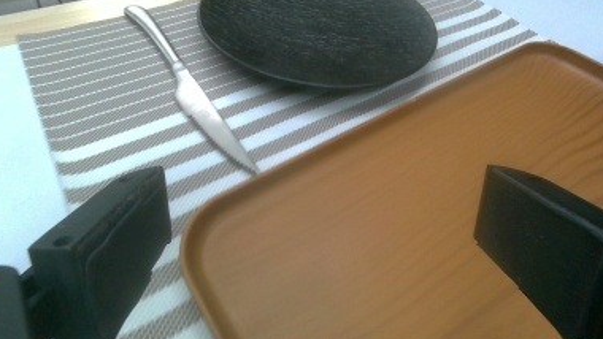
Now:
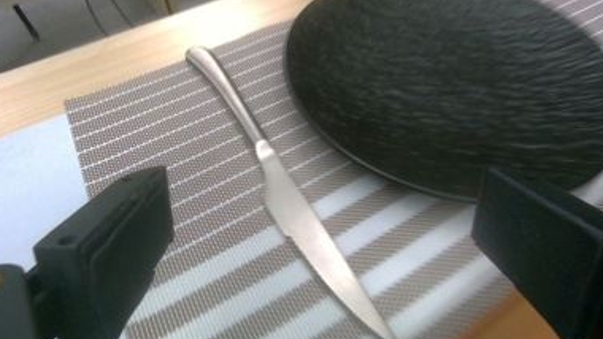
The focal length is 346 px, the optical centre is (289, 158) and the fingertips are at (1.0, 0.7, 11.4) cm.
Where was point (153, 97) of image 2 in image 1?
[94, 37]
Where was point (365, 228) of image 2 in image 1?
[250, 114]
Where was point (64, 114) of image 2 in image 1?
[16, 44]
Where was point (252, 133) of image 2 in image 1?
[171, 59]
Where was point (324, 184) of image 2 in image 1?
[223, 90]
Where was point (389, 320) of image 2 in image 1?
[257, 162]
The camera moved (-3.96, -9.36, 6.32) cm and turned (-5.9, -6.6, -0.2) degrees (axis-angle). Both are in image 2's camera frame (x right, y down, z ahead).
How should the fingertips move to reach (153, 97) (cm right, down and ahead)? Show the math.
Same point in image 1: (94, 37)
Lens distortion: small
Corrected for the turn = (94, 37) rotated by (5.9, 6.6, 0.2) degrees = (137, 3)
Parallax in y = 3 - 97 = -94 px
Pixels from centre = 3 - 158 = -155 px
Depth = (focal length · move down - pixels from centre · move ahead) / parallax = (346 · (-9.36) - (-155) · 6.32) / (-94) = (-3238.56 - (-979.6)) / (-94) = -2258.96 / (-94) = 24.0 cm
Right of the camera = (x - centre x) · depth / focal length = (153 - 289) · 24.0 / 346 = -9.4 cm
Down from the camera = (y - centre y) · depth / focal length = (97 - 158) · 24.0 / 346 = -4.2 cm
From the fingertips = (right, down, depth) - fingertips = (-9.4, -4.2, 24.0) - (1.0, 0.7, 11.4) = (-10.4, -4.9, 12.6) cm
Between the fingers? no
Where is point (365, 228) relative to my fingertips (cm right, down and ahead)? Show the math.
Same point in image 1: (250, 114)
Lens distortion: small
Corrected for the turn = (250, 114) rotated by (5.9, 6.6, 0.2) degrees = (290, 77)
Parallax in y = 77 - 228 = -151 px
Pixels from centre = 77 - 158 = -81 px
Depth = (focal length · move down - pixels from centre · move ahead) / parallax = (346 · (-9.36) - (-81) · 6.32) / (-151) = (-3238.56 - (-511.92)) / (-151) = -2726.64 / (-151) = 18.1 cm
Right of the camera = (x - centre x) · depth / focal length = (365 - 289) · 18.1 / 346 = 4.0 cm
Down from the camera = (y - centre y) · depth / focal length = (228 - 158) · 18.1 / 346 = 3.7 cm
From the fingertips = (right, down, depth) - fingertips = (4.0, 3.7, 18.1) - (1.0, 0.7, 11.4) = (3.0, 3.0, 6.7) cm
Between the fingers? no
